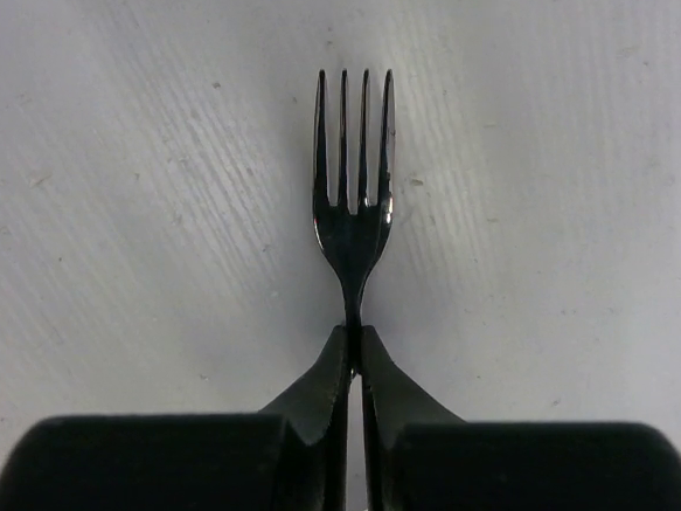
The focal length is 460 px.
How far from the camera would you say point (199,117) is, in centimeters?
12.5
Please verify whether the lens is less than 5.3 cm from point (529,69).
No
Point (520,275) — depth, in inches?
5.7
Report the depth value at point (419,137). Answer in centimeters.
12.9
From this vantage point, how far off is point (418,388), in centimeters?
8.8
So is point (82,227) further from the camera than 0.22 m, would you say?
No
